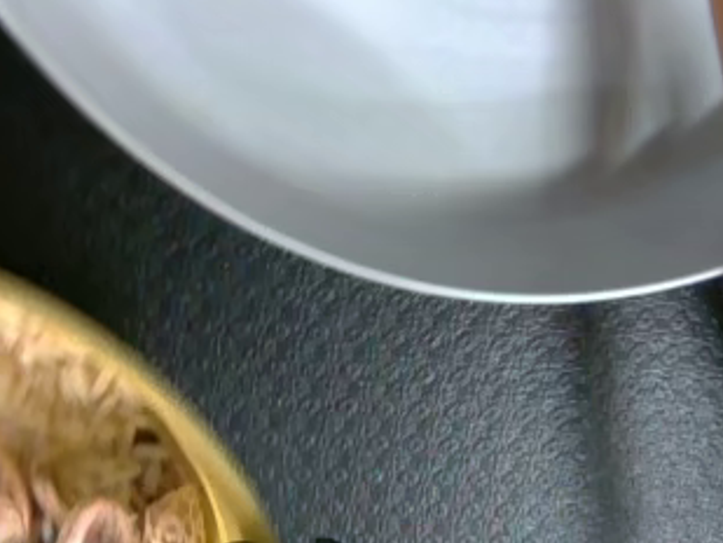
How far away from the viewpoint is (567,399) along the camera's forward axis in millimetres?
145

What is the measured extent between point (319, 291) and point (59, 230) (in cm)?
4.4

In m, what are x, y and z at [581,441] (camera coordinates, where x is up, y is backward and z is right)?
(-0.032, -0.147, 0.041)

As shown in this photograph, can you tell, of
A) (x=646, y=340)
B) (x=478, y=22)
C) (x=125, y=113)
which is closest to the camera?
(x=125, y=113)

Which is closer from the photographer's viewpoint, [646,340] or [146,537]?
[146,537]

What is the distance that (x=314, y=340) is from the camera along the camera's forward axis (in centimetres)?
13.1

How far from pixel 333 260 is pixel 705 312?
0.080 metres

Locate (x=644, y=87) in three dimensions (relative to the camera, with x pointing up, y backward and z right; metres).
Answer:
(0.030, -0.133, 0.047)

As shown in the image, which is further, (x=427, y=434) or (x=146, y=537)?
(x=427, y=434)

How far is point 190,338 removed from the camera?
0.126 m

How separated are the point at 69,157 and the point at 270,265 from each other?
36 mm

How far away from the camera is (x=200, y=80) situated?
113 millimetres

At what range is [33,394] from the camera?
0.359ft

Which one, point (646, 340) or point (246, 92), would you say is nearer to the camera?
point (246, 92)

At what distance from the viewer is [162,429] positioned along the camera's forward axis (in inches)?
4.53

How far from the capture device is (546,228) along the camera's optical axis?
4.94 inches

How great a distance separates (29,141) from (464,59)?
7.0 cm

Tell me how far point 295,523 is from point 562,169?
0.078 meters

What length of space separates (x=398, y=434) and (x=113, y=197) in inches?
2.56

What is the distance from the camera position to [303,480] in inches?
5.34

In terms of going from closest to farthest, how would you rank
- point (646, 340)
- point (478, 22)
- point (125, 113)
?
point (125, 113) → point (478, 22) → point (646, 340)

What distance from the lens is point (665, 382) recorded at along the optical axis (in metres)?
0.148

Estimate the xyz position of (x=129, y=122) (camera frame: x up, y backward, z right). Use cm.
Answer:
(2.0, -10.0, -3.1)
